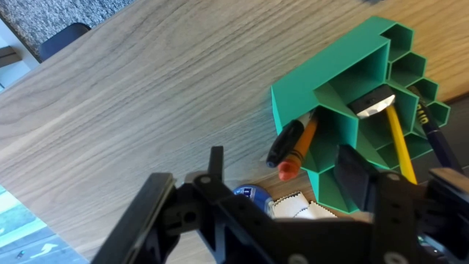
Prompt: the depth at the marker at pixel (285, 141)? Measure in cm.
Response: 17.5cm

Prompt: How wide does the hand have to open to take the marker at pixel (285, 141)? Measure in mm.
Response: 12mm

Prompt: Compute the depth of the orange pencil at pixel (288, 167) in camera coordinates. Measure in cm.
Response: 18.4cm

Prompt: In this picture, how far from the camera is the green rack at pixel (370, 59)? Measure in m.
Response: 0.203m

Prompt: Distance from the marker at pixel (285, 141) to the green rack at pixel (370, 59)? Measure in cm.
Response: 9.7cm

